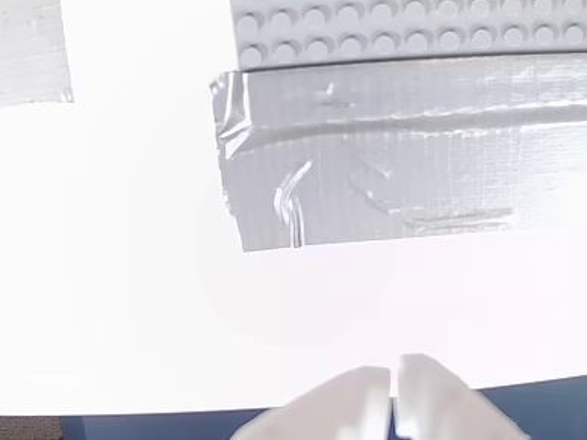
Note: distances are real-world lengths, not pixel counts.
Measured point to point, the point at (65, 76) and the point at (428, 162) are 10.2 cm apart.
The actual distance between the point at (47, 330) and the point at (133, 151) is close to 6.7 cm.
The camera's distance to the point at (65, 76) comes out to 21.3 cm.
